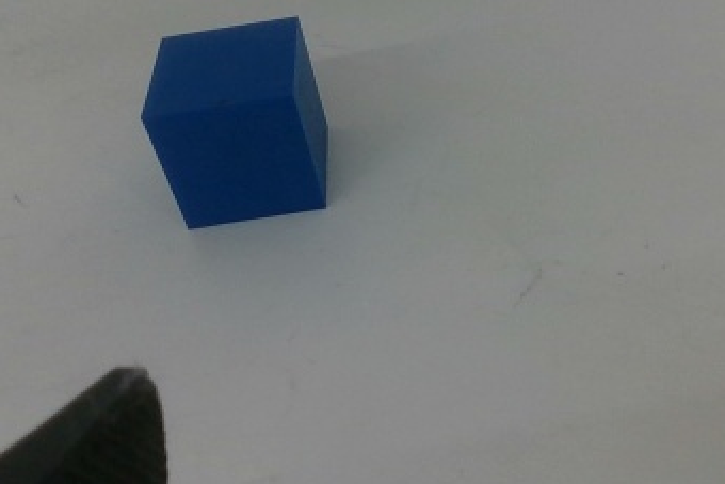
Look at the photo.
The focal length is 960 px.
the blue cube lateral side ... Left
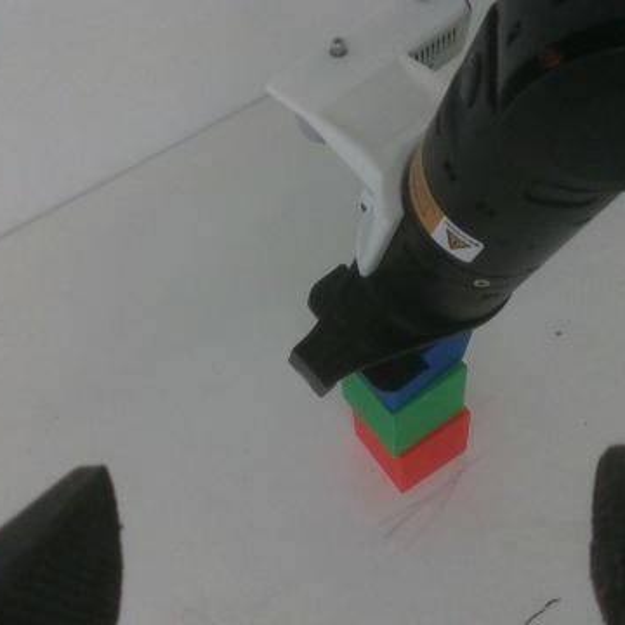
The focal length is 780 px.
the red cube at <419, 452> lateral side ... Right
